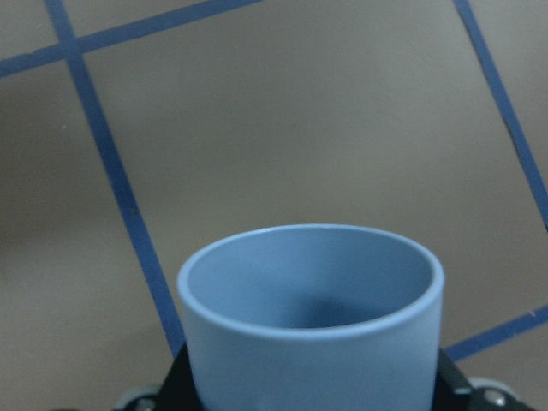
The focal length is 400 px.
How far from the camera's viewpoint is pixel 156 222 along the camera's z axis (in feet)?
0.742

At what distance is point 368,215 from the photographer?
0.237m

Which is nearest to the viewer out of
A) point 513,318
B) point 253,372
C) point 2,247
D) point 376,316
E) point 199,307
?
point 253,372

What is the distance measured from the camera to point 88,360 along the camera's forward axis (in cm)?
21.7

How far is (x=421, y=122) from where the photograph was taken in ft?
0.799

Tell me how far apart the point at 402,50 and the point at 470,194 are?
0.098 metres

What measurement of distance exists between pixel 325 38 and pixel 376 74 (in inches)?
1.49

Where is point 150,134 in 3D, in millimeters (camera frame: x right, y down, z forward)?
(-72, -42, 230)

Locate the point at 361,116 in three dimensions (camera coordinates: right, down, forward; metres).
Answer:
(0.052, -0.054, 0.241)

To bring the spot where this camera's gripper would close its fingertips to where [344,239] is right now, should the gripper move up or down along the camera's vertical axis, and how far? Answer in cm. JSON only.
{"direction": "up", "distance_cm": 4.3}

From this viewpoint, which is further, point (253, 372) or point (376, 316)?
point (376, 316)

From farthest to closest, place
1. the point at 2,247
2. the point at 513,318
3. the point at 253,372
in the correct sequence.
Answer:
the point at 513,318 → the point at 2,247 → the point at 253,372

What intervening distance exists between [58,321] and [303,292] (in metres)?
0.141

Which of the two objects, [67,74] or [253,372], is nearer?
[253,372]

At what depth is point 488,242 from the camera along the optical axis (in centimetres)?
24.1

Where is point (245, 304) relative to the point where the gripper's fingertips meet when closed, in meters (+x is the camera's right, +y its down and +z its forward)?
(-0.025, -0.016, 0.010)

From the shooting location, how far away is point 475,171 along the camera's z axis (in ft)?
0.801

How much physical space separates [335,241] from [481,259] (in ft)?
0.371

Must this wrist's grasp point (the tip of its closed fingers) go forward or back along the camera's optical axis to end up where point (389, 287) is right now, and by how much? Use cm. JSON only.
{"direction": "forward", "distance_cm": 1.9}

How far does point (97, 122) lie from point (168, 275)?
97mm

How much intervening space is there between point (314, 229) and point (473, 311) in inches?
4.80

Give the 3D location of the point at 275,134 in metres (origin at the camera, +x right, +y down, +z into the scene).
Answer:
(0.000, -0.043, 0.236)

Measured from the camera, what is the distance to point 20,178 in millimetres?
222

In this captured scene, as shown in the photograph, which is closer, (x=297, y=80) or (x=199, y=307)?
(x=199, y=307)

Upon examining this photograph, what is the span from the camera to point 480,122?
247 mm

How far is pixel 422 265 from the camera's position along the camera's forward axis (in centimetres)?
18.7

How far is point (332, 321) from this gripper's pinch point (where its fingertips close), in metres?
0.020
